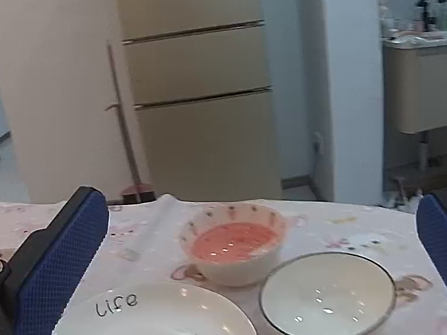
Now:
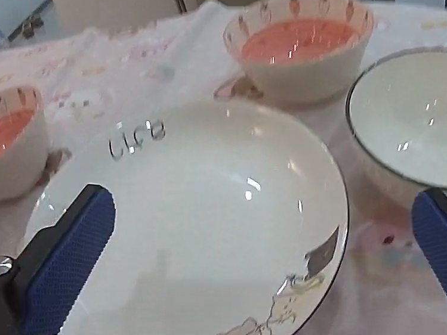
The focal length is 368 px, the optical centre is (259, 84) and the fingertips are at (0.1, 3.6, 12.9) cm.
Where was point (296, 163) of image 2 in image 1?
[228, 326]
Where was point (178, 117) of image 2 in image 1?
[145, 291]
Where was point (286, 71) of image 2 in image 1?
[222, 267]
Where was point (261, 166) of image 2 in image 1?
[205, 328]
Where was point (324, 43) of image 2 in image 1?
[253, 241]
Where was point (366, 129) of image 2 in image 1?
[272, 310]
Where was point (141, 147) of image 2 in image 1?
[120, 310]
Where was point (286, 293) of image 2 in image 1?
out of view
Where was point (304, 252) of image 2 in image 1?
out of view
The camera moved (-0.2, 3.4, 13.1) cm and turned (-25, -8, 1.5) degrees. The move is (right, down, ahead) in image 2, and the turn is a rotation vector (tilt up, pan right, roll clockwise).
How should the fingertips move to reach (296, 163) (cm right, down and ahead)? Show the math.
In image 1: (228, 326)
Lens distortion: too large to triangulate
Estimated depth ≈ 22.1 cm
Right of the camera = (x - centre x) * depth / focal length = (296 - 259) * 22.1 / 368 = 2.2 cm
Down from the camera = (y - centre y) * depth / focal length = (163 - 84) * 22.1 / 368 = 4.7 cm
Offset = (right, down, depth) - fingertips = (2.2, 4.7, 22.1) - (0.1, 3.6, 12.9) = (2.1, 1.1, 9.2) cm
Would closing now pinch that exact spot? no
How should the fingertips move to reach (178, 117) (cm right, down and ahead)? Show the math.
In image 1: (145, 291)
Lens distortion: too large to triangulate
Estimated depth ≈ 27.5 cm
Right of the camera ≈ -6.2 cm
Down from the camera ≈ 2.5 cm
Offset = (right, down, depth) - fingertips = (-6.2, 2.5, 27.5) - (0.1, 3.6, 12.9) = (-6.3, -1.1, 14.6) cm
Would closing now pinch that exact spot? no
